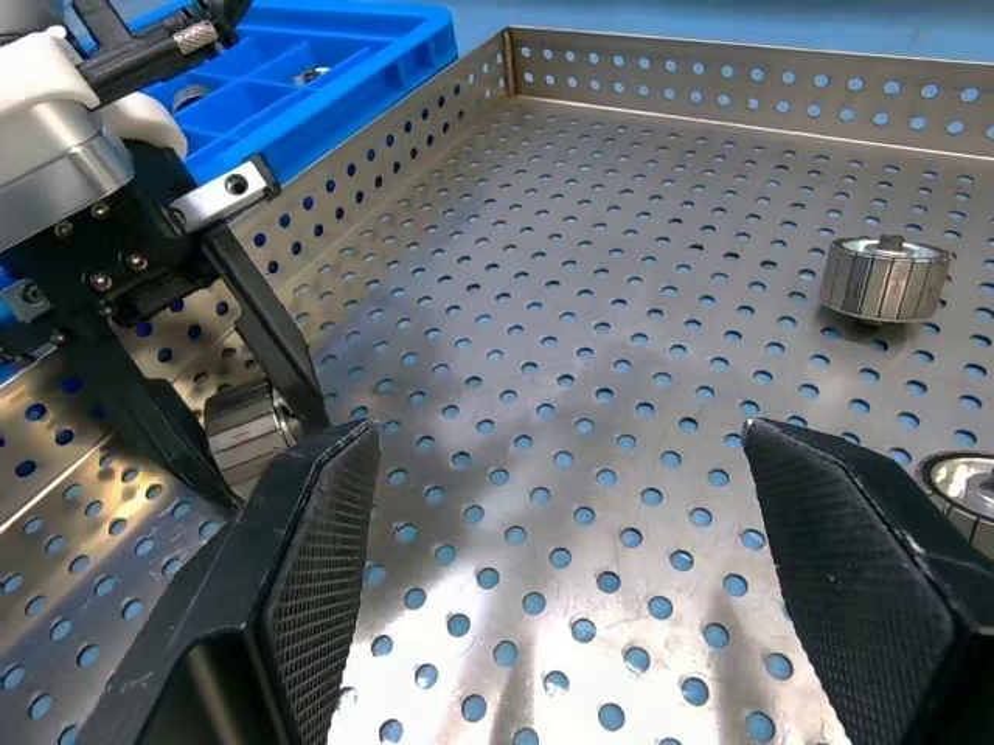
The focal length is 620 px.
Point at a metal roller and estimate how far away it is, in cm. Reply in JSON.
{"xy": [889, 278], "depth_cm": 20.3}
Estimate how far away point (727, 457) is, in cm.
19.9
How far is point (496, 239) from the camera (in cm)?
29.6
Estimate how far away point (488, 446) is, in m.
0.217
